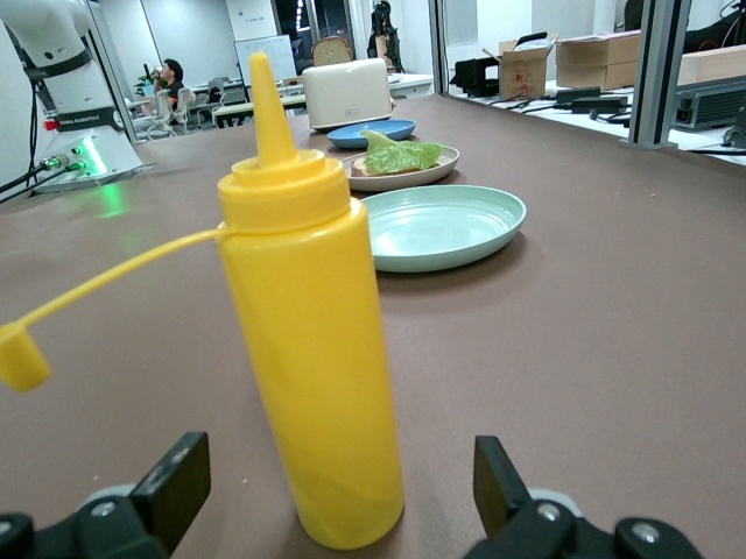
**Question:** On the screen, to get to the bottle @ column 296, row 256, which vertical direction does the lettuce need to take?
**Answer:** Down

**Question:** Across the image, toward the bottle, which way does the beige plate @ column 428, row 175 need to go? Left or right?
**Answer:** Left

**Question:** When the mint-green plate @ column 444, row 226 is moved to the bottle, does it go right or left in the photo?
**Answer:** Left

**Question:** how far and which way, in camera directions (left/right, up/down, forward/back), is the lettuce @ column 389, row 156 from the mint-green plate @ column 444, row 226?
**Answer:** Left: 50mm, then up: 124mm, then forward: 187mm

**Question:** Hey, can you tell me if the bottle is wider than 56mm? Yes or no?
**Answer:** No

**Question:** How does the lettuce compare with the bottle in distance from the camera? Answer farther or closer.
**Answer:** Farther

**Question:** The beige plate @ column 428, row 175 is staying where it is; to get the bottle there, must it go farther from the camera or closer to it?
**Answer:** Farther

